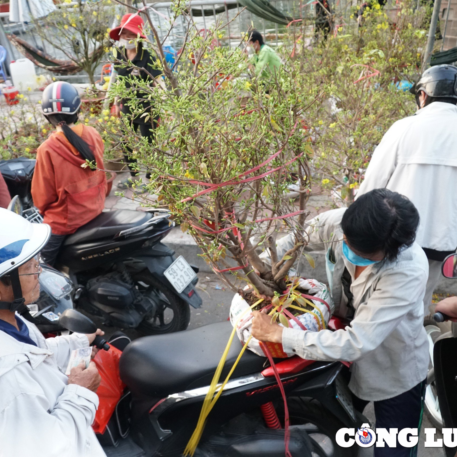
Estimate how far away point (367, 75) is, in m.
4.271
